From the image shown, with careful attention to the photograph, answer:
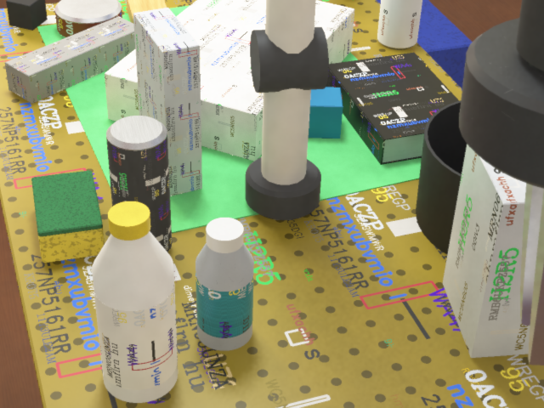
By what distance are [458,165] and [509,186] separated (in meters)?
0.290

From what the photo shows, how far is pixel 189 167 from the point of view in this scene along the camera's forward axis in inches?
39.27

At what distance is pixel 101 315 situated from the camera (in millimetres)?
745

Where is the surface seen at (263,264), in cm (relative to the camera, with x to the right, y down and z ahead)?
(-0.8, 5.7, 92.9)

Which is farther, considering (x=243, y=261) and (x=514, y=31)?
(x=243, y=261)

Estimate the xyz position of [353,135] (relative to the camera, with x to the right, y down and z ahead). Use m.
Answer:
(0.092, -0.078, 1.111)

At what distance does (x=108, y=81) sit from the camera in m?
1.091

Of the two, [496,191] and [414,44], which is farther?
[414,44]

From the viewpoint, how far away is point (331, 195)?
1018mm

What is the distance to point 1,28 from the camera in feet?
4.253

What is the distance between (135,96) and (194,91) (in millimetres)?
158

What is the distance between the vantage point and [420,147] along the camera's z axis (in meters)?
1.072

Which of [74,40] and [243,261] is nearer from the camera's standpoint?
[243,261]

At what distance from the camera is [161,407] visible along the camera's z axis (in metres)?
0.785

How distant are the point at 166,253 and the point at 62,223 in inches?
8.01

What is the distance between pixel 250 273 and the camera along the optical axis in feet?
2.631

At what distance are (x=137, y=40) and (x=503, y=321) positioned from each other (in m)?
0.450
